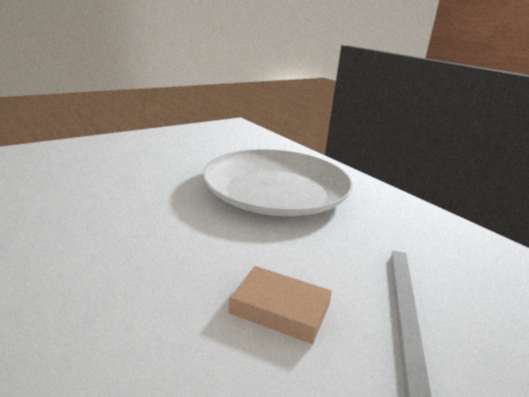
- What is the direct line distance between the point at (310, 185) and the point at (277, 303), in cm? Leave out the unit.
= 25
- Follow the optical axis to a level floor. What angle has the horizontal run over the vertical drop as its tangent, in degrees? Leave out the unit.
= 64
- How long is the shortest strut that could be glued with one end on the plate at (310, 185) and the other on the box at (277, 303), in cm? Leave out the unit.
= 9
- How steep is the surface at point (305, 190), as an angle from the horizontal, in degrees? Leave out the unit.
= 0
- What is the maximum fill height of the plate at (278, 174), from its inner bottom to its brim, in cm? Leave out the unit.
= 2
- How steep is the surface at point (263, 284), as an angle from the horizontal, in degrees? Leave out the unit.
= 0
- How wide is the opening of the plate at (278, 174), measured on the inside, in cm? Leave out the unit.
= 18
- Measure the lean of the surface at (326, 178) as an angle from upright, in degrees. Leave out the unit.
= 60
